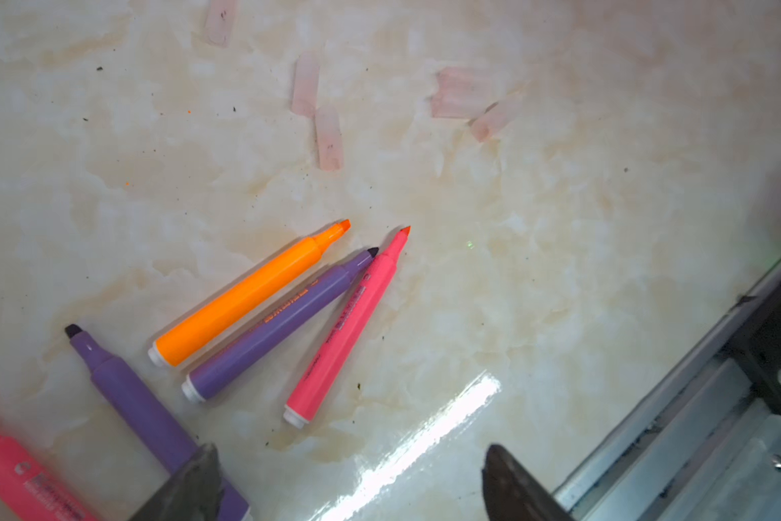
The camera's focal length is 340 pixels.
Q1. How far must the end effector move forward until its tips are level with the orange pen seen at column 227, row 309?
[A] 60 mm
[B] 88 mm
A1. B

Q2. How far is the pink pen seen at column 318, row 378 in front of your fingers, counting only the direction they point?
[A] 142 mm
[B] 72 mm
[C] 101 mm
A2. B

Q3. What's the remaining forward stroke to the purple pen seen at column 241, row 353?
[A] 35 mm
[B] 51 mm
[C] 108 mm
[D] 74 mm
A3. D

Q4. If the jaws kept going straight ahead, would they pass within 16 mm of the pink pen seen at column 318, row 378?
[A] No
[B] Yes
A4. A

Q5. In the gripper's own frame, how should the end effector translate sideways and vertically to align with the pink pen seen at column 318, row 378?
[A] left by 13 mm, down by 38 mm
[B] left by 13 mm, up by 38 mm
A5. A

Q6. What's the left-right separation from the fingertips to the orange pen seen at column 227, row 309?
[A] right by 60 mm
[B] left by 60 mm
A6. B

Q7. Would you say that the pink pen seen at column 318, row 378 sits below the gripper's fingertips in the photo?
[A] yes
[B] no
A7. B

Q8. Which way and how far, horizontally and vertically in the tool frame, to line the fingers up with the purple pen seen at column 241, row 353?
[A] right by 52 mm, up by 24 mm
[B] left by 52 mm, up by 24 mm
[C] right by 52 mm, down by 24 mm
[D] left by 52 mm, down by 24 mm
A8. D

